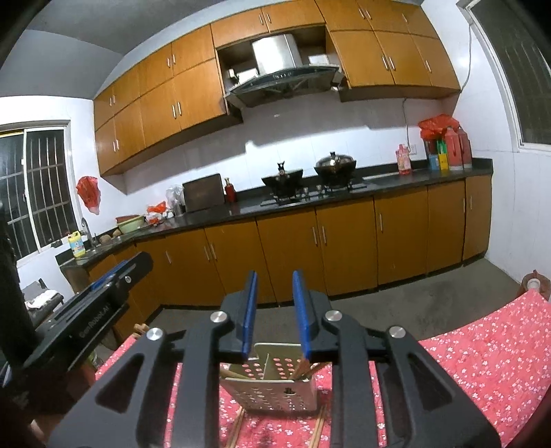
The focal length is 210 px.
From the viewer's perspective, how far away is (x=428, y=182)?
1123 mm

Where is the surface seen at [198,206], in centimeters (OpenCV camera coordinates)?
(-72.1, -17.6, 192.0)

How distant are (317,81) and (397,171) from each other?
40.59 inches

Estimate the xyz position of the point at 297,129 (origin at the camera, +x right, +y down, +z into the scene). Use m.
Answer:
(0.197, -0.820, 1.687)

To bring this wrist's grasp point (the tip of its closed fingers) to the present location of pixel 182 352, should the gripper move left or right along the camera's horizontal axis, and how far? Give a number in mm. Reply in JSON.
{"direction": "left", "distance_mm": 36}

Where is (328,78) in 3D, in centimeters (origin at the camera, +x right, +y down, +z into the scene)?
(40.3, -109.8, 128.1)

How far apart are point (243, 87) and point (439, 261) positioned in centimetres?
193.7

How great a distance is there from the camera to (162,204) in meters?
2.005

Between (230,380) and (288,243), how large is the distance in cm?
116.3

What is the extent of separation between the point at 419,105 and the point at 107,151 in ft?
10.331

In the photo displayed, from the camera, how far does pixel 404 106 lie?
1.460 meters

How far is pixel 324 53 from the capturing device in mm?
1433

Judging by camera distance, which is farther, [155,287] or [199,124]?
[155,287]

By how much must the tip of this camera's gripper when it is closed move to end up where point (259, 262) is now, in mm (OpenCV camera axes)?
(-105, 218, 1301)

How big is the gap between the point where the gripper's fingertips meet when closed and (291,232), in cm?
121.6

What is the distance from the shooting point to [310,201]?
128.0 centimetres

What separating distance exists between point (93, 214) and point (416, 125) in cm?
331.5

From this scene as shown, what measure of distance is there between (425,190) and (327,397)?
4.480 feet

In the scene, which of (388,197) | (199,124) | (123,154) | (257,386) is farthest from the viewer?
(123,154)

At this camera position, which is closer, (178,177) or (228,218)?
(228,218)

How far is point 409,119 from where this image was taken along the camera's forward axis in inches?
58.43

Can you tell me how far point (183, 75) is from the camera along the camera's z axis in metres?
1.308

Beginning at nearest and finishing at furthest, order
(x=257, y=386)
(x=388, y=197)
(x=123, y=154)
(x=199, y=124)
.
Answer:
(x=257, y=386), (x=388, y=197), (x=199, y=124), (x=123, y=154)

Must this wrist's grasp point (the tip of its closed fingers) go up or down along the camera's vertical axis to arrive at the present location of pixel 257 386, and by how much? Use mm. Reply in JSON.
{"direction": "down", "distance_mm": 169}

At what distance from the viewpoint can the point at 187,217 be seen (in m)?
1.725

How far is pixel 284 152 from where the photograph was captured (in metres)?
1.756

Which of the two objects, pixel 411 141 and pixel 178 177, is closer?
pixel 411 141
